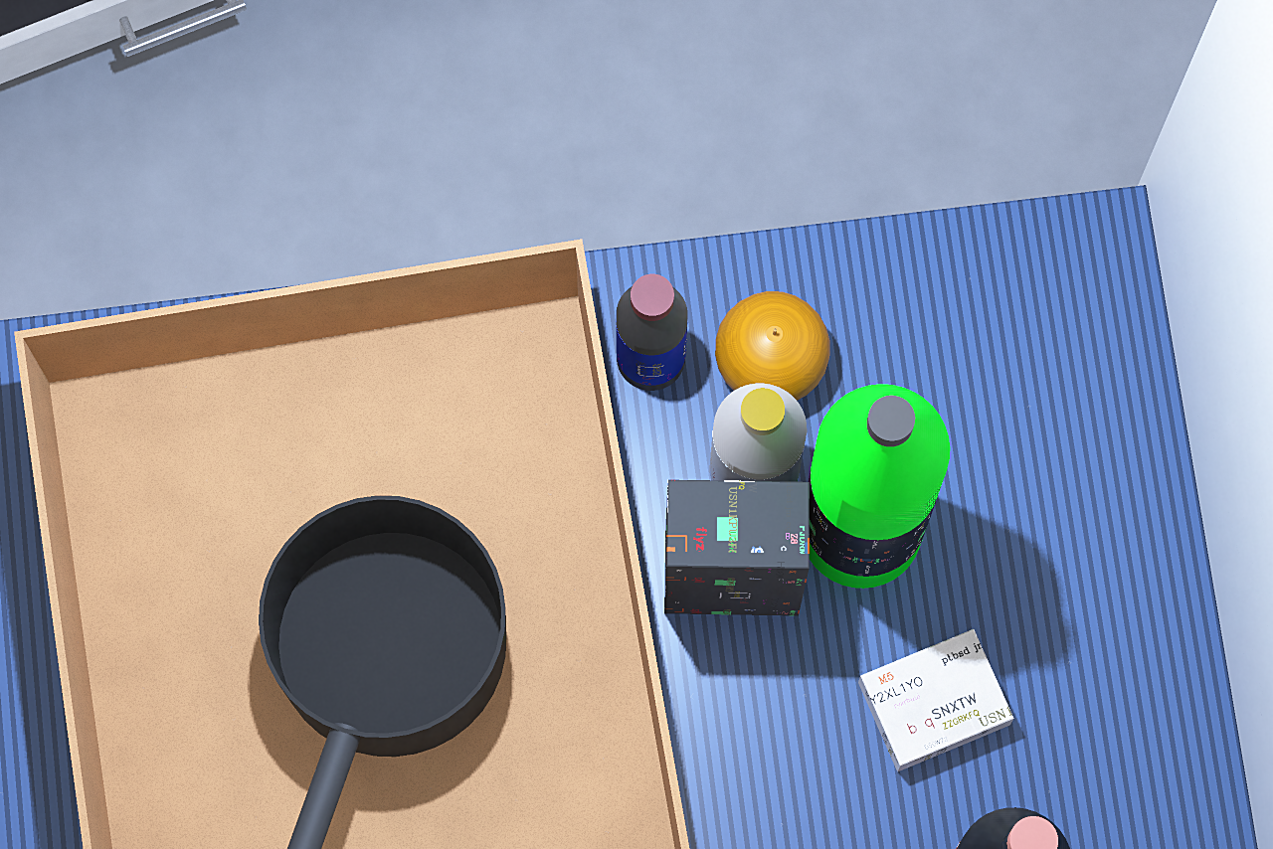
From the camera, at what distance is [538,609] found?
8.443 ft

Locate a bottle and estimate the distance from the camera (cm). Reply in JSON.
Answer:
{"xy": [874, 483], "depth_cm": 233.6}

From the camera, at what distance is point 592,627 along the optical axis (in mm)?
2570

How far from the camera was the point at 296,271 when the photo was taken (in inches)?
132.45

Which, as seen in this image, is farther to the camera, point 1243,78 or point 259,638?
point 259,638

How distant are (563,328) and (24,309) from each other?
89.3 centimetres

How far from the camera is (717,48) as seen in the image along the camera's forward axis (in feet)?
11.23

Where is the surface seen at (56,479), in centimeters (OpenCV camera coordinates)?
(-41.2, 3.9, 255.9)

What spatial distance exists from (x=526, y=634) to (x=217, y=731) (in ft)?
0.75

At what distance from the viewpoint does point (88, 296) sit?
3.36 metres

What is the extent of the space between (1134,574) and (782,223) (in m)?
0.88

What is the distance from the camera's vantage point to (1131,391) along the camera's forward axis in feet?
8.59

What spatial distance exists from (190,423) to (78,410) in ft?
0.27

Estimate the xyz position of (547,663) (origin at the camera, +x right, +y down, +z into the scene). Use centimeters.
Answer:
(-6.3, 17.0, 256.3)

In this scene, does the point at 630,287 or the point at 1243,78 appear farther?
the point at 630,287

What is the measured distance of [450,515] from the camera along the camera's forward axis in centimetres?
249.3

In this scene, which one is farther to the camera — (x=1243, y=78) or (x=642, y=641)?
(x=642, y=641)

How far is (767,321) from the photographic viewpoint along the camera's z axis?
100.51 inches

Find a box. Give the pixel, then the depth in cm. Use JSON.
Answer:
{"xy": [736, 547], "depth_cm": 242.6}
